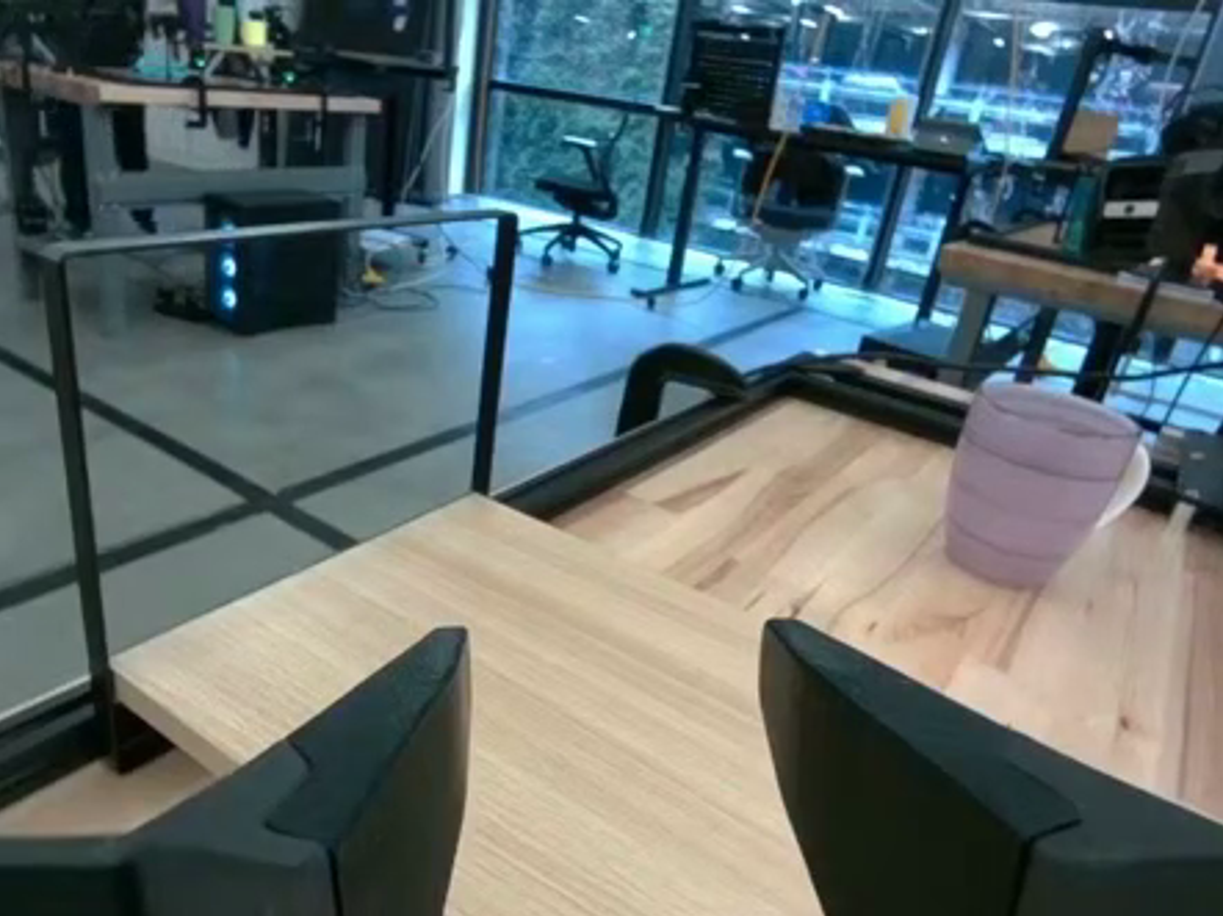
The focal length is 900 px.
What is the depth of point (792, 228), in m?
4.489
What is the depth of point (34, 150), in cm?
322.4
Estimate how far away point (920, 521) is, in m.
0.604
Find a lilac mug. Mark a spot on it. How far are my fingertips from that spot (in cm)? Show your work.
Where the fingertips would meet: at (612, 663), depth ≈ 11.0 cm
Lilac mug: at (1052, 469), depth ≈ 48.9 cm
Ahead = object depth - fingertip depth = 48.9 - 11.0 = 37.9 cm
Right of the fingertips ≈ 27.7 cm
Down from the fingertips ≈ -4.0 cm
Straight-line distance = sqrt(ahead^2 + right^2 + down^2) = sqrt(37.9^2 + 27.7^2 + (-4.0)^2) = 47.1 cm
